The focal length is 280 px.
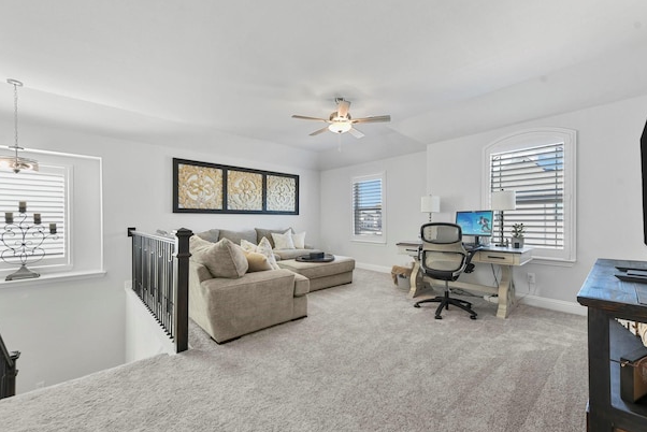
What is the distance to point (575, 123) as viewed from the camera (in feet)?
10.8

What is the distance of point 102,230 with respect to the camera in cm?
411

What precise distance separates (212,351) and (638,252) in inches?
170

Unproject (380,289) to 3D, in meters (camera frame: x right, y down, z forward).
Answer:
(0.90, 1.16, 4.37)

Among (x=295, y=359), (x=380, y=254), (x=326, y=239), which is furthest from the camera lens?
(x=326, y=239)

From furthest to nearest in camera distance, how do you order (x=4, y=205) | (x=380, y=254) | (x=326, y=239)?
(x=326, y=239)
(x=380, y=254)
(x=4, y=205)

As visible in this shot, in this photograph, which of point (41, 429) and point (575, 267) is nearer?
point (41, 429)

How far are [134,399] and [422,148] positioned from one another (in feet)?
16.9

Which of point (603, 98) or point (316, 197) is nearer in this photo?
point (603, 98)

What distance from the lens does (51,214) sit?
3914 millimetres

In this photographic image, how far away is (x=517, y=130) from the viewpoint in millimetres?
3697

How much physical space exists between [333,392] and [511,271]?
105 inches

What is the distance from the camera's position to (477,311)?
133 inches

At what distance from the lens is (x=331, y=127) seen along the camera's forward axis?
136 inches

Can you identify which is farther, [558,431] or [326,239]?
[326,239]

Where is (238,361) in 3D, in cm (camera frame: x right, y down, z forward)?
(-67, 115, 218)

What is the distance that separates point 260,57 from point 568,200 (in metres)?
3.78

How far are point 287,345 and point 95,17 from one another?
2.94 m

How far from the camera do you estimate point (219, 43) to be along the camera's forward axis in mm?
2338

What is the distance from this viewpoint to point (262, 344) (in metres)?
2.48

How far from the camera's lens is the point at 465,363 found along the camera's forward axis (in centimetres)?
215

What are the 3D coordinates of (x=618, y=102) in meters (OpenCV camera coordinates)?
(3.16, -1.21, 3.01)

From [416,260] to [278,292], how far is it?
7.00ft
